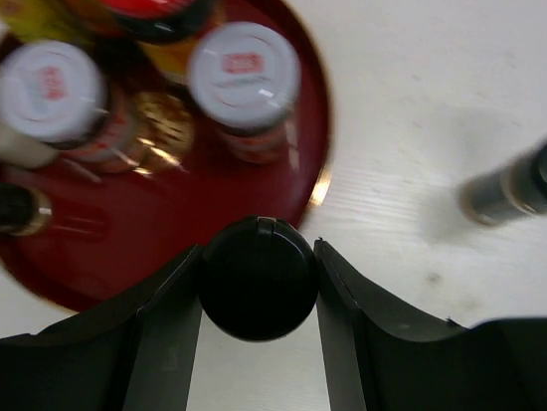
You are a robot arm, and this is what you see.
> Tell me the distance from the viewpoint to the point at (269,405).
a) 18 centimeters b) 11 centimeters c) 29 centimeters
c)
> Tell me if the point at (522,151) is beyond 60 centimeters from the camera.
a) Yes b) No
b)
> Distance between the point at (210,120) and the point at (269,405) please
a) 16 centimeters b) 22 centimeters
b)
